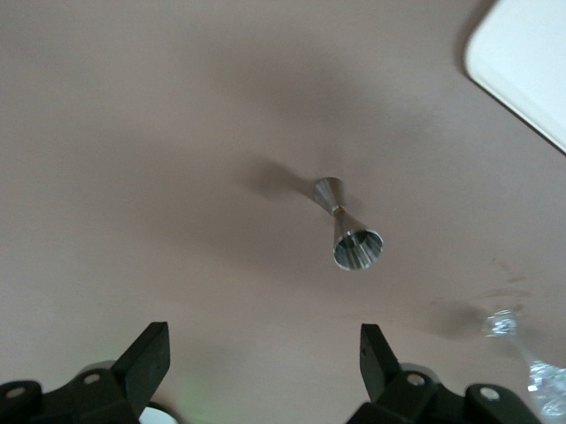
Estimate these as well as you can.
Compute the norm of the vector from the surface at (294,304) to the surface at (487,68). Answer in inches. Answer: 15.1 in
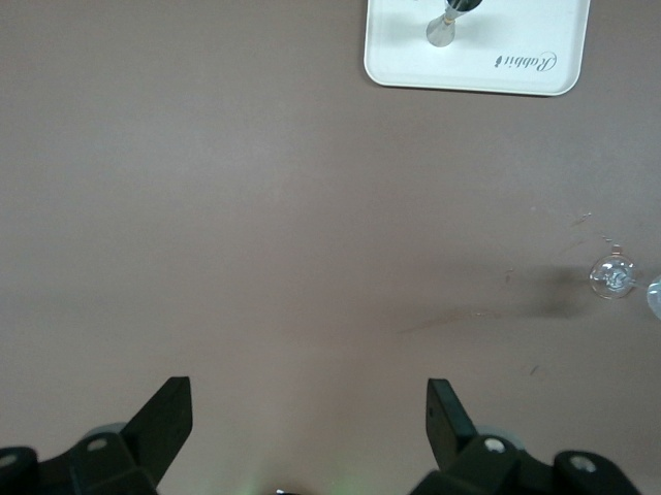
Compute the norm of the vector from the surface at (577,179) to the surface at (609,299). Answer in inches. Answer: 7.7 in
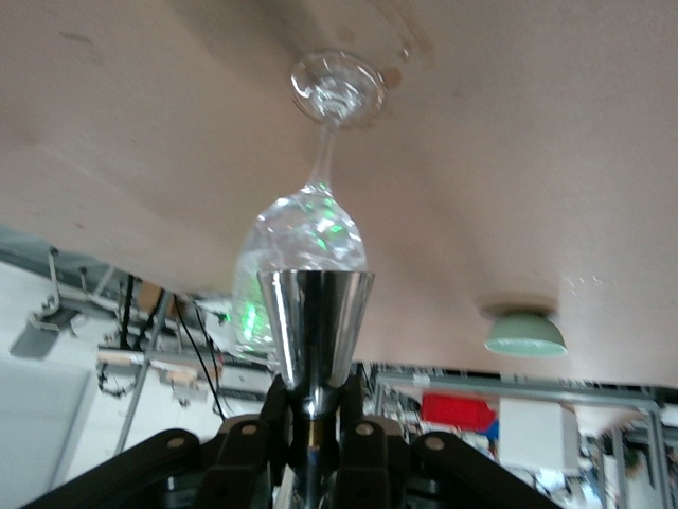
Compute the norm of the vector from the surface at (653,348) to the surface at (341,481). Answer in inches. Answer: 38.2 in
